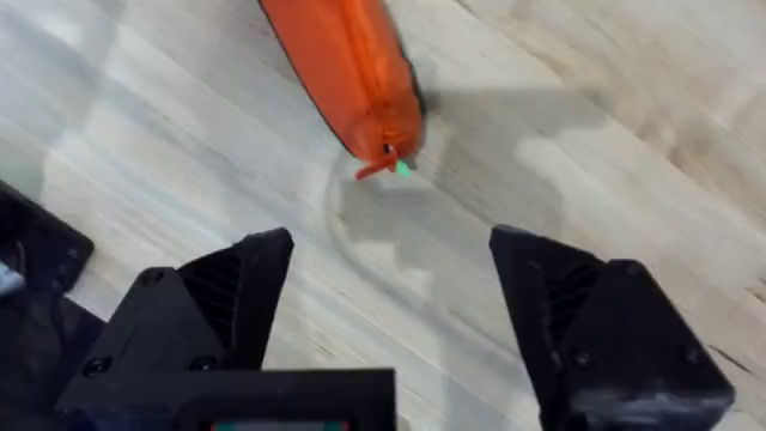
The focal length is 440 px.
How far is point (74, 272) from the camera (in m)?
0.426
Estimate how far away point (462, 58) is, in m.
0.368
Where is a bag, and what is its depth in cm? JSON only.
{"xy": [341, 60], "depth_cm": 29.7}
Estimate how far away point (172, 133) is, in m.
0.399
